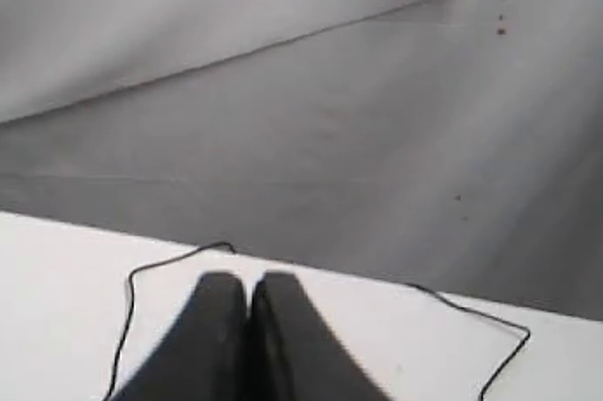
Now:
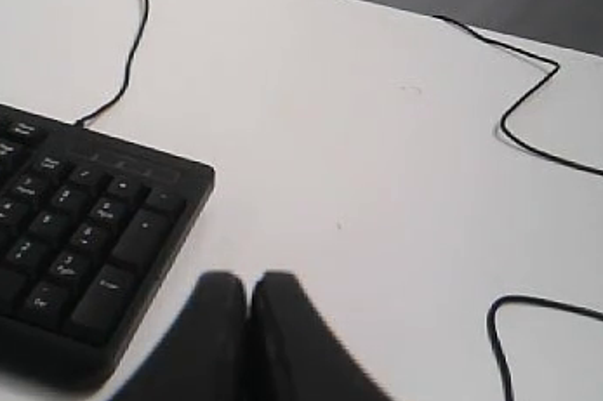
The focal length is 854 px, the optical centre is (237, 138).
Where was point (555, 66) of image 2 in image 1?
[526, 332]
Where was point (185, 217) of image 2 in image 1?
out of view
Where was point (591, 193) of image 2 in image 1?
out of view
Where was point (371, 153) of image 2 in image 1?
out of view
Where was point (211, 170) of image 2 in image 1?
out of view
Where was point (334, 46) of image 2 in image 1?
hidden
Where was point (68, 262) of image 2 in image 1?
out of view
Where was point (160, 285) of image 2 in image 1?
out of view
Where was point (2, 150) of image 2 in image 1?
out of view
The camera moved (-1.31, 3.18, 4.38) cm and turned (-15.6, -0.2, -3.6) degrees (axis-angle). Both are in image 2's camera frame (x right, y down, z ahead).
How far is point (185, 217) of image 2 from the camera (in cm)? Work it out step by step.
Match in image 1: out of view, so can't triangulate
Depth ≈ 39.0 cm
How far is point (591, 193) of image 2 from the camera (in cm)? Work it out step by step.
Match in image 1: out of view, so can't triangulate
Depth ≈ 49.4 cm
